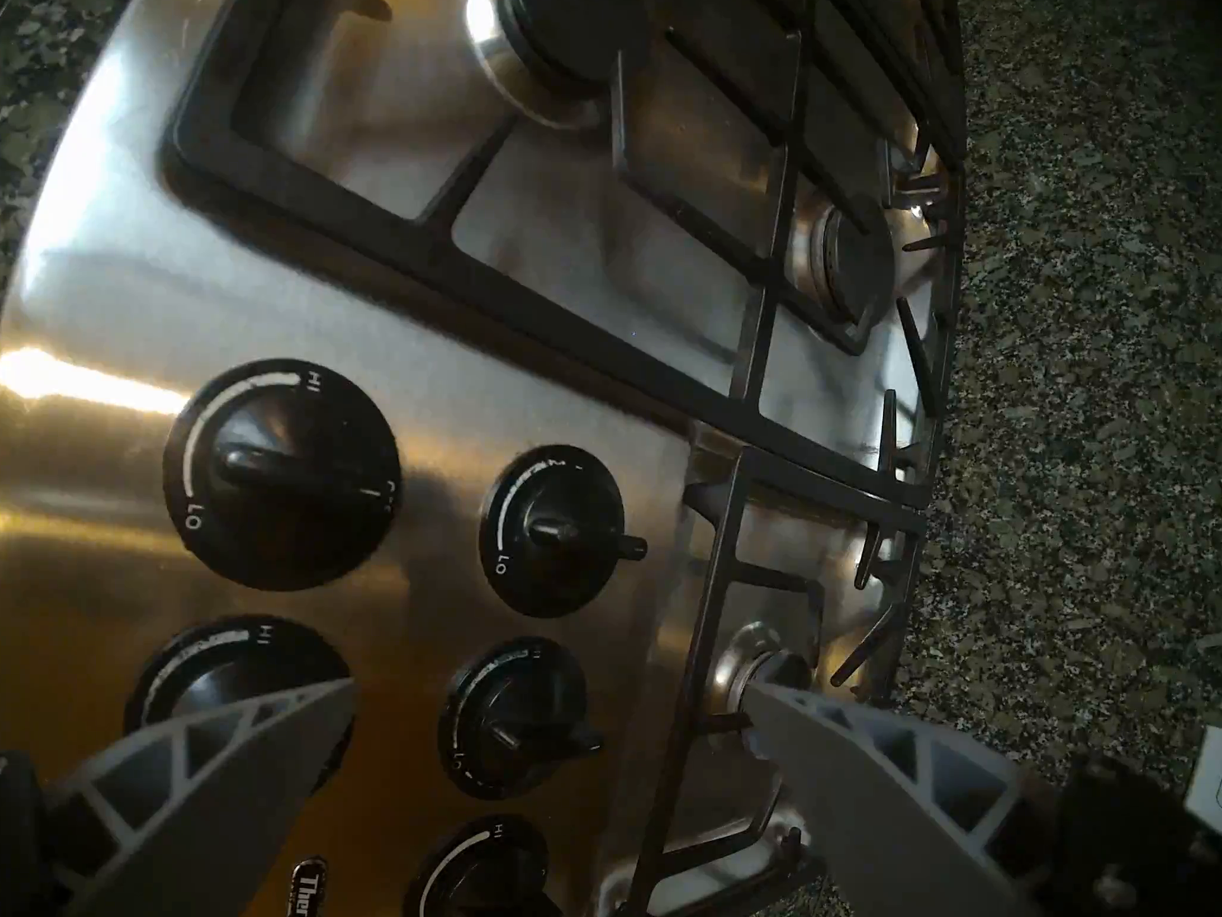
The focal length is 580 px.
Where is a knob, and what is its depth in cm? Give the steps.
Pixel: (211, 670)
Edge pixels: (136, 686), (323, 638)
Apparent span = sqrt((323 - 136)**2 + (686 - 638)**2) = 193 px
Physical span ~ 5.4 cm
Depth = focal length * physical span / apparent span = 580 * 5.4 / 193 = 16.2 cm
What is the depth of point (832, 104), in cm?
28.3
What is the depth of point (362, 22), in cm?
17.6
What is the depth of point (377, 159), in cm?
18.8
